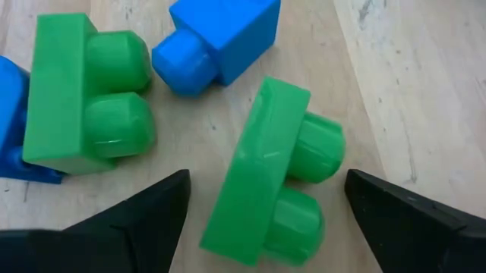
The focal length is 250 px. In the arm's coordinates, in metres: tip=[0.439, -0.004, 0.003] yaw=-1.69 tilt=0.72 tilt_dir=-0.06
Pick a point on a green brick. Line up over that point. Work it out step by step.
Green brick: at (262, 178)
Spot straight below the gripper: (267, 180)
Error right in the picture ≈ -0.002 m
Error up in the picture ≈ -0.006 m
Picture right, in the arm's axes = (cos(yaw), sin(yaw)) = (cos(-1.69), sin(-1.69)) = (-0.119, -0.993)
Picture up, in the arm's axes = (-sin(yaw), cos(yaw)) = (0.993, -0.119)
Move = error right · picture right + error up · picture up = -0.002 · (-0.119, -0.993) + (-0.006) · (0.993, -0.119) = (-0.006, 0.003) m
New position = tip + move = (0.439, -0.004) + (-0.006, 0.003) = (0.433, -0.001) m
Length of the move = √((-0.006)² + 0.003²) = 0.007 m
Already lined up (within 0.02 m)? 0.007 < 0.02, so yes
